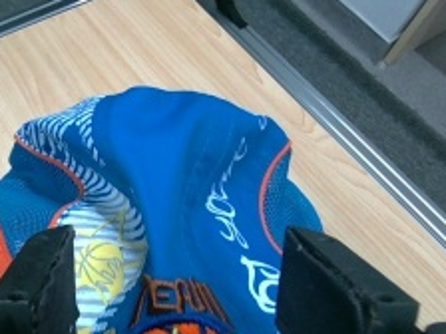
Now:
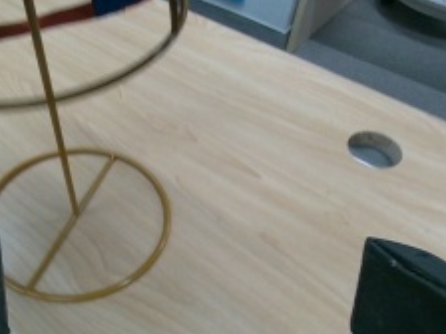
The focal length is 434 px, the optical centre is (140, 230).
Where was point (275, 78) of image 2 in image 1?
[369, 231]
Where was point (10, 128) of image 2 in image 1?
hidden
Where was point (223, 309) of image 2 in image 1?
out of view
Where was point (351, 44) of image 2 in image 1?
out of view
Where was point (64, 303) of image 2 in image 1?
out of view
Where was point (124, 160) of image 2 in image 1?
hidden
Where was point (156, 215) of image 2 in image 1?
out of view
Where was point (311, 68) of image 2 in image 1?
[411, 225]
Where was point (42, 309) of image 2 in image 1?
out of view
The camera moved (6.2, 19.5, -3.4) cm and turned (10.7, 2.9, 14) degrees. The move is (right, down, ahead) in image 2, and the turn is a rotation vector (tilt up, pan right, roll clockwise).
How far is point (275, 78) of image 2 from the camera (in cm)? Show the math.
Match in image 1: (369, 231)
Lens distortion: small
Without the rotation = (369, 231) rotated by (-10.7, -2.9, -14) degrees = (346, 259)
Parallax in y = 259 - 78 = 181 px
Pixels from centre = 259 - 230 = 29 px
Depth = (focal length * move down - pixels from centre * move ahead) / parallax = (434 * 19.5 - 29 * (-3.4)) / 181 = (8463 - (-98.6)) / 181 = 8561.6 / 181 = 47.3 cm
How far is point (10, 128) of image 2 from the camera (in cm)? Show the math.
Match in image 1: hidden, so can't triangulate
Depth by eye ~ 42.9 cm
